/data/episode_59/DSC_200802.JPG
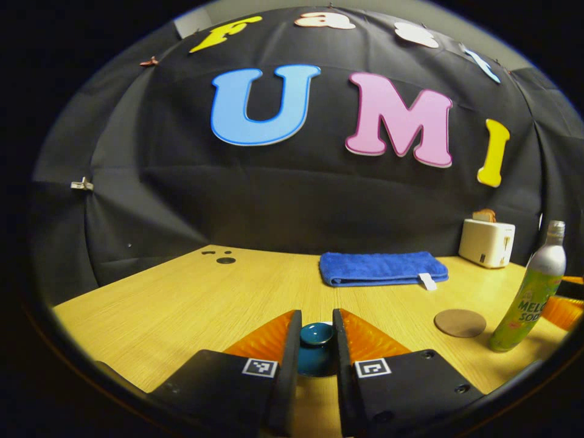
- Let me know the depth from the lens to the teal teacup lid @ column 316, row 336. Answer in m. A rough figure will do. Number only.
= 0.10
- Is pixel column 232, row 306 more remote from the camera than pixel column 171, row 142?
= no
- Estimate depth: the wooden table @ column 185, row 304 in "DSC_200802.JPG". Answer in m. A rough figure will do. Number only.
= 0.26
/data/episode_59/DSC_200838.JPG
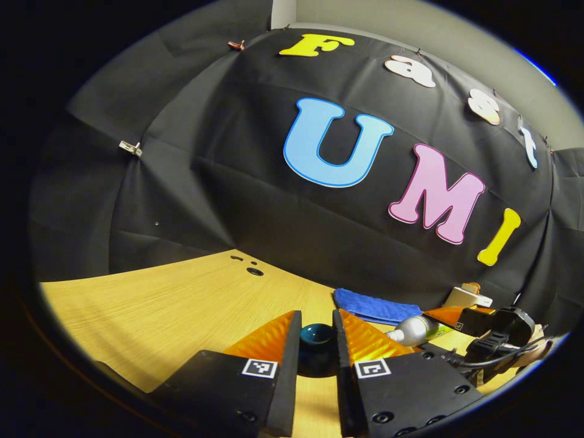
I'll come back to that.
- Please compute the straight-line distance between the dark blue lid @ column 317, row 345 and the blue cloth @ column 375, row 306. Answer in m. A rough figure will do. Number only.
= 0.51
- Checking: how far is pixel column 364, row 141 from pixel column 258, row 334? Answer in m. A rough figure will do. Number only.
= 0.68
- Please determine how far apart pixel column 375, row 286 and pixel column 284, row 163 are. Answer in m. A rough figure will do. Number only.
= 0.60
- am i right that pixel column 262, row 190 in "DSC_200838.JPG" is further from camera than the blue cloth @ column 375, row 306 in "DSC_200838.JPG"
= yes
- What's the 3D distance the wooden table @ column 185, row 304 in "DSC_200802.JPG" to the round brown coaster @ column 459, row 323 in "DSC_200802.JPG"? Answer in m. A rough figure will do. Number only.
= 0.44
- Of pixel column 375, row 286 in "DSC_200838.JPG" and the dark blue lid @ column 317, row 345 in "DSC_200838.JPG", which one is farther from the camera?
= pixel column 375, row 286 in "DSC_200838.JPG"
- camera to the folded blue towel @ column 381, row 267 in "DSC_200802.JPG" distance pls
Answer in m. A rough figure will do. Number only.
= 0.40
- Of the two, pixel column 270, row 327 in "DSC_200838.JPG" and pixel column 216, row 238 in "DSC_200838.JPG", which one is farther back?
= pixel column 216, row 238 in "DSC_200838.JPG"
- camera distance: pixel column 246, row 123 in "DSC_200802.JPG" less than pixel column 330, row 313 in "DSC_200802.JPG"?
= no
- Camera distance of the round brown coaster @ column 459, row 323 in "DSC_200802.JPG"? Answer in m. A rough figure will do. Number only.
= 0.17
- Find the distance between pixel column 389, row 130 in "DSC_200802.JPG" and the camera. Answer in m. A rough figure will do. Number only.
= 0.47
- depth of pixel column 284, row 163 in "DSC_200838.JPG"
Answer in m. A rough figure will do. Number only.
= 0.64
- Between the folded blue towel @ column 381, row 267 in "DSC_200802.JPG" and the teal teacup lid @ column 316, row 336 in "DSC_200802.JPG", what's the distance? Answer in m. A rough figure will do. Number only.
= 0.36
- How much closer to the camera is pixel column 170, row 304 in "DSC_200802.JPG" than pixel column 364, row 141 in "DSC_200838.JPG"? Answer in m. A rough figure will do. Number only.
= 0.35
